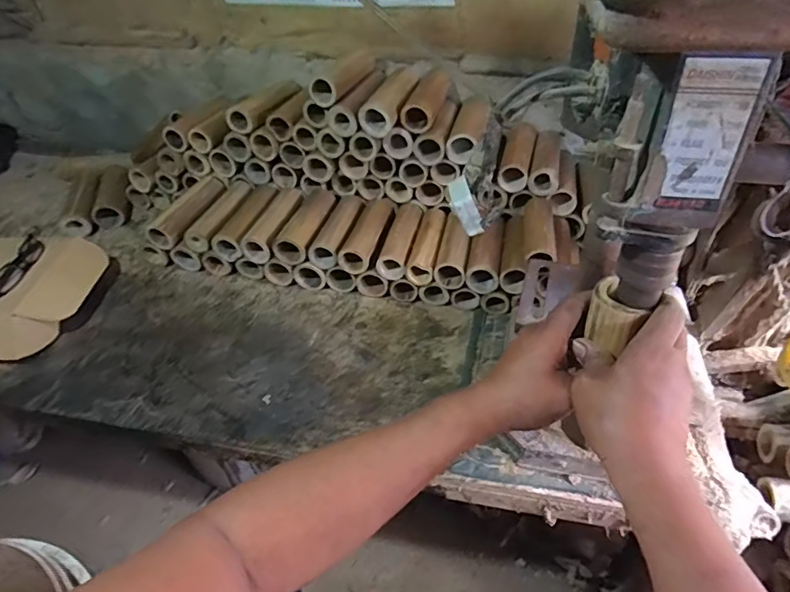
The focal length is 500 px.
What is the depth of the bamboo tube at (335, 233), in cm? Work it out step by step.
Opposite edges: (354, 195), (320, 269)
True span ~ 15.0 cm
Apparent span = sqrt((354 - 320)**2 + (269 - 195)**2) = 81 px
Distance = focal length * true span / apparent span = 500 * 15.0 / 81 = 92.6 cm
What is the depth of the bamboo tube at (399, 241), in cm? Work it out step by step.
Opposite edges: (409, 203), (387, 280)
True span ~ 14.8 cm
Apparent span = sqrt((409 - 387)**2 + (280 - 203)**2) = 80 px
Distance = focal length * true span / apparent span = 500 * 14.8 / 80 = 92.5 cm
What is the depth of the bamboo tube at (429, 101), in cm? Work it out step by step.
Opposite edges: (442, 71), (409, 131)
True span ~ 12.6 cm
Apparent span = sqrt((442 - 409)**2 + (131 - 71)**2) = 68 px
Distance = focal length * true span / apparent span = 500 * 12.6 / 68 = 92.6 cm
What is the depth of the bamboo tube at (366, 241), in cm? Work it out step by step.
Opposite edges: (383, 199), (349, 273)
True span ~ 14.9 cm
Apparent span = sqrt((383 - 349)**2 + (273 - 199)**2) = 81 px
Distance = focal length * true span / apparent span = 500 * 14.9 / 81 = 92.0 cm
